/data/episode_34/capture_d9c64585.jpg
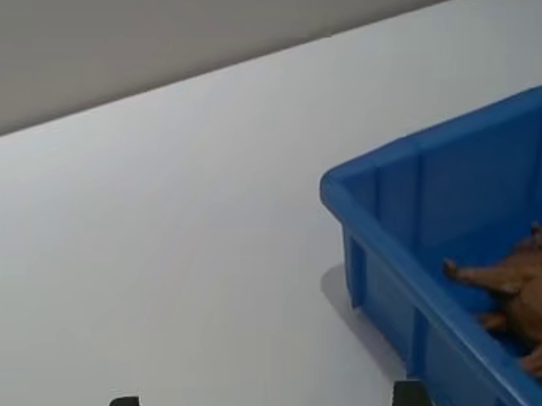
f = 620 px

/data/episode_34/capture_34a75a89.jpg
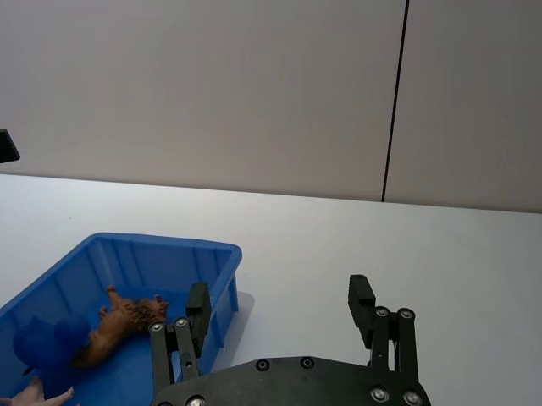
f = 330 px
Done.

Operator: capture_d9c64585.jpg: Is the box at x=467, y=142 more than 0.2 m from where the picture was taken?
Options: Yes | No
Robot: Yes
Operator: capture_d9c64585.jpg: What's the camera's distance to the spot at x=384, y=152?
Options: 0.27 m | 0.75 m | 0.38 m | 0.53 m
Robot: 0.27 m
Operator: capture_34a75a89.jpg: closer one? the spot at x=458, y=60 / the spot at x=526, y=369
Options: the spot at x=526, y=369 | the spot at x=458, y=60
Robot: the spot at x=526, y=369
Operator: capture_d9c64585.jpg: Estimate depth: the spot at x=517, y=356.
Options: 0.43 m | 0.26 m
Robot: 0.26 m
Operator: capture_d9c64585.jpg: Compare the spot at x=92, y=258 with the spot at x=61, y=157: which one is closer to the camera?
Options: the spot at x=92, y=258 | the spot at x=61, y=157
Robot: the spot at x=92, y=258
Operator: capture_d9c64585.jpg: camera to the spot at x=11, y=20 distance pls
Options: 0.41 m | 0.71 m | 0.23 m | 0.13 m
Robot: 0.41 m
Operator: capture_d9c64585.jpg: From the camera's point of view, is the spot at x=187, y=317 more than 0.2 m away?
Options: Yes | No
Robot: Yes
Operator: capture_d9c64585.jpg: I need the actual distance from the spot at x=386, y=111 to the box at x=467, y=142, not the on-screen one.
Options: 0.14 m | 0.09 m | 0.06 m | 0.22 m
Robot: 0.14 m
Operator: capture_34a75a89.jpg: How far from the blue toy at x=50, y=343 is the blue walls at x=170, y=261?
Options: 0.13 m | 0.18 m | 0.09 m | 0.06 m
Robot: 0.13 m
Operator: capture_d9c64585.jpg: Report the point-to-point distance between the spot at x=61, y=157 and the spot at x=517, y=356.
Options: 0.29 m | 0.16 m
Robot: 0.29 m
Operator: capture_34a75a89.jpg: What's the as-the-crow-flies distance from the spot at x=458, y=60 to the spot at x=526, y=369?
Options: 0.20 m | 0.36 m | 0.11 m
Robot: 0.36 m
